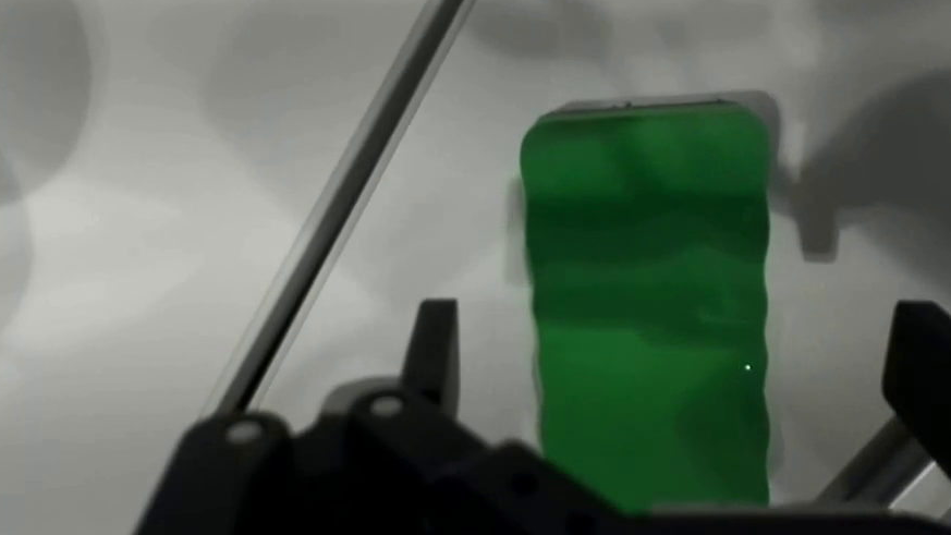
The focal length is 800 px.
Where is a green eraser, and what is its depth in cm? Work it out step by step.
Position in the image: (650, 303)
Opposite edges: (532, 306), (767, 301)
Size in pixels = √((767 − 532)² + (306 − 301)²) = 235 px
Real size ≈ 5.7 cm
Distance from the camera = focal length × real size ÷ size in pixels = 800 × 5.7 ÷ 235 = 19.4 cm
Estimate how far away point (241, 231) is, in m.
0.224
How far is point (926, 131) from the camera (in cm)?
19.1
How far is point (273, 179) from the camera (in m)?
0.218
